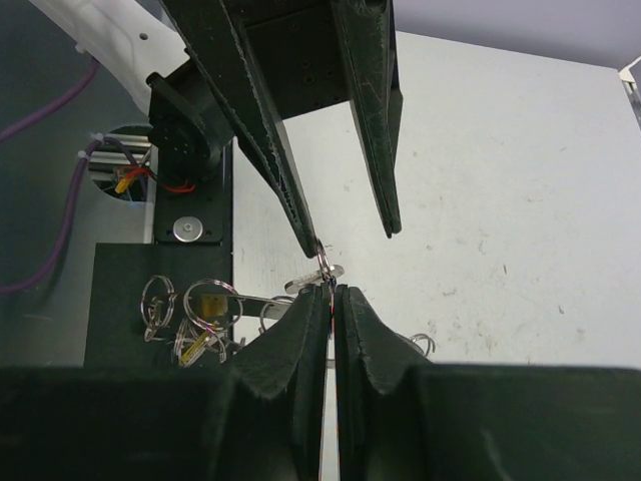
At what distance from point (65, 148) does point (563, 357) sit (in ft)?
2.068

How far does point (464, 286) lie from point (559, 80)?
1.485 feet

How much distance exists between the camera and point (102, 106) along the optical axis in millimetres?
503

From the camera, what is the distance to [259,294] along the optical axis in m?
0.467

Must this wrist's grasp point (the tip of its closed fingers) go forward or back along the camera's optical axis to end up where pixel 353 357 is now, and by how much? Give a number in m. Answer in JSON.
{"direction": "back", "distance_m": 0.059}

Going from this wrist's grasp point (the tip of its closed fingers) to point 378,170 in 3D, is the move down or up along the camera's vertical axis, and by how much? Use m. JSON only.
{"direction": "up", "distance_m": 0.043}

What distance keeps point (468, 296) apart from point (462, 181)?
16.3 cm

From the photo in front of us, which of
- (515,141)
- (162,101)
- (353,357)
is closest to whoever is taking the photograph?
(353,357)

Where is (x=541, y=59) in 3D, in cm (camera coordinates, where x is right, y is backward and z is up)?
(38.7, -73.8, 31.6)

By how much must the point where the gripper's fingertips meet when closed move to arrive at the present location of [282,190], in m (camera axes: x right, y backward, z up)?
(-0.017, -0.007, 0.036)

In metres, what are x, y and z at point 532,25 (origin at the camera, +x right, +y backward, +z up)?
(0.354, -0.705, 0.359)

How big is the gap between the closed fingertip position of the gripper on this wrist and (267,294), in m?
0.328

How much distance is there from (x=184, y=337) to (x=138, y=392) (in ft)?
1.366

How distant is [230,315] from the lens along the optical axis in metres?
0.441

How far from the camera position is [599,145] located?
694mm

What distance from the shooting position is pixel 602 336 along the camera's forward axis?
557 millimetres

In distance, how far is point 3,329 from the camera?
0.399 m

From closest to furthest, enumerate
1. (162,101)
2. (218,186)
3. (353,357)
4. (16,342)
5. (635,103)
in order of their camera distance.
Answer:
(353,357)
(162,101)
(16,342)
(218,186)
(635,103)

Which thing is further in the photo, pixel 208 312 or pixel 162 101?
pixel 208 312

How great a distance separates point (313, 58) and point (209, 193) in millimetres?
328

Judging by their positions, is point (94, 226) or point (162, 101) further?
point (94, 226)

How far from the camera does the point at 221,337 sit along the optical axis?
430mm

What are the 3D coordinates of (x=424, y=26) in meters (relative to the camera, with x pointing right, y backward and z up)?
(0.168, -0.693, 0.346)

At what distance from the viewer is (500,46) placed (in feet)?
2.431

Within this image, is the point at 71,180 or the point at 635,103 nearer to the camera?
the point at 71,180

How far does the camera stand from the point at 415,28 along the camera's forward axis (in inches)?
27.30

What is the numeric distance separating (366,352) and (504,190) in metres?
0.584
